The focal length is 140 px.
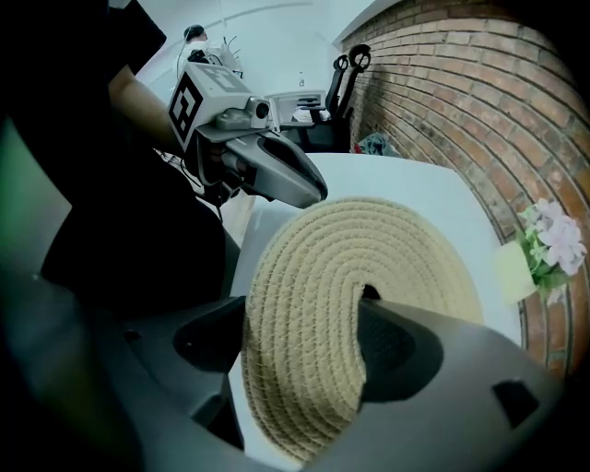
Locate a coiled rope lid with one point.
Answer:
(313,276)

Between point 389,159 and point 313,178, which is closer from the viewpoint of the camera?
point 313,178

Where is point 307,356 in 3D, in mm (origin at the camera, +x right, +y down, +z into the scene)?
(6, 77, 71)

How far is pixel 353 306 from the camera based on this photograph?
0.275 feet

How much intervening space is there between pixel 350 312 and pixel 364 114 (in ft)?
5.094

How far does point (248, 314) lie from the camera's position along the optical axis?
74 millimetres

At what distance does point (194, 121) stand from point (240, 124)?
0.137ft

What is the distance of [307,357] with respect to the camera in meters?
0.071

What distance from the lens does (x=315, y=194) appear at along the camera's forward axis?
13.1 cm

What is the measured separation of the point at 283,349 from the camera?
7.2 cm

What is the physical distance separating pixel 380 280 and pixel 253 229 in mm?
229

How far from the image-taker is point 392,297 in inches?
3.20

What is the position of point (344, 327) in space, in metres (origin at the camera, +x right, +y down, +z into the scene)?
(0.031, 0.062, 0.078)

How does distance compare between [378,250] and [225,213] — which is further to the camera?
[225,213]

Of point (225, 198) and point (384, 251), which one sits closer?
point (384, 251)

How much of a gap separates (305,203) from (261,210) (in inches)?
6.71

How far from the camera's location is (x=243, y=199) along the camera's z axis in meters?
1.368

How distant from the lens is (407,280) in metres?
0.082
